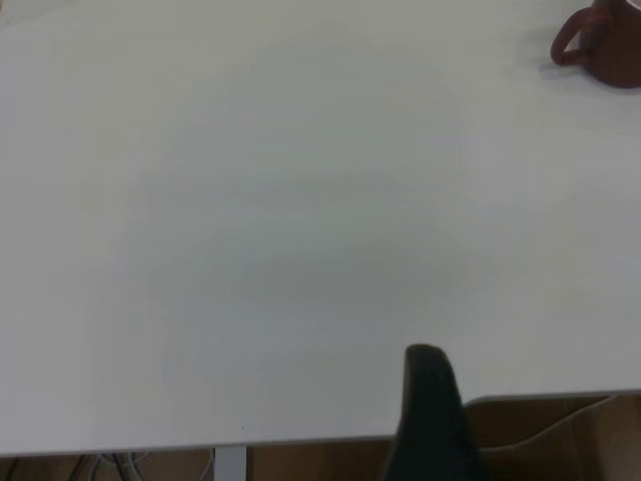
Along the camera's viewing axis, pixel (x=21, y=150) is 58.2 cm out.
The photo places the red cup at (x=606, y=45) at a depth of 54.4 cm.
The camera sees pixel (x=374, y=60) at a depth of 60.5 cm.
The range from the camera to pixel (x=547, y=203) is 53.0 cm.
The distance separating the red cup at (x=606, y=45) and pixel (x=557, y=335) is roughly 26.2 cm.
